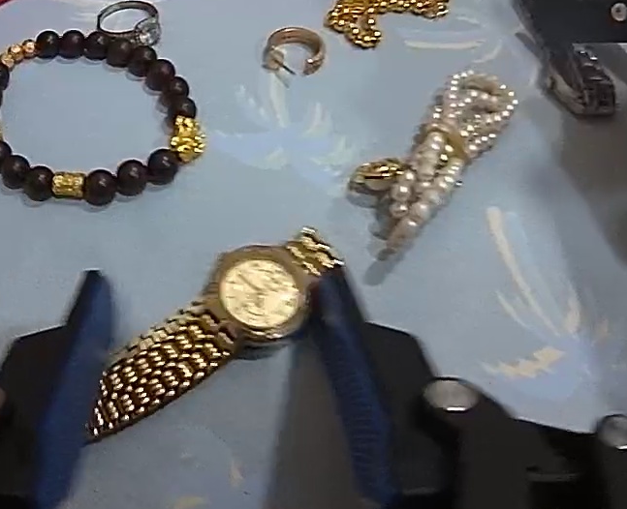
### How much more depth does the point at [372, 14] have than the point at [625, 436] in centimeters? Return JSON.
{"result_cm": 10.4}

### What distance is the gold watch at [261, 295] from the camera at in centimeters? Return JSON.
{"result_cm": 12.5}

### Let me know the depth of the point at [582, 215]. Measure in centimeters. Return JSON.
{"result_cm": 15.3}

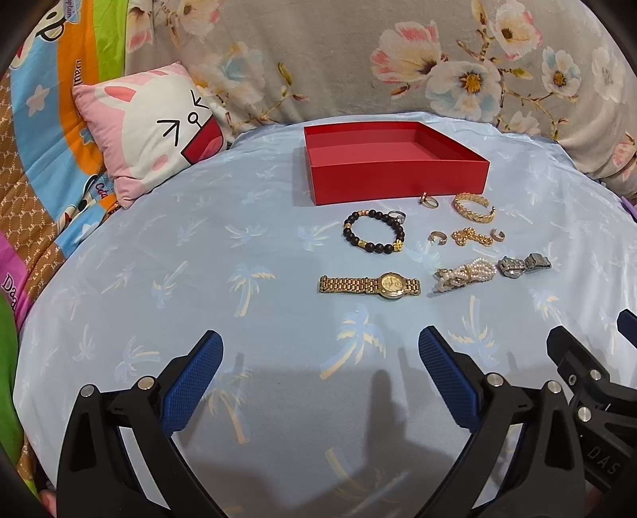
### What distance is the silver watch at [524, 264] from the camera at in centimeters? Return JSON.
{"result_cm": 17.0}

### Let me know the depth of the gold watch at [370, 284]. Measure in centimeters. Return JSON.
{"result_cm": 18.0}

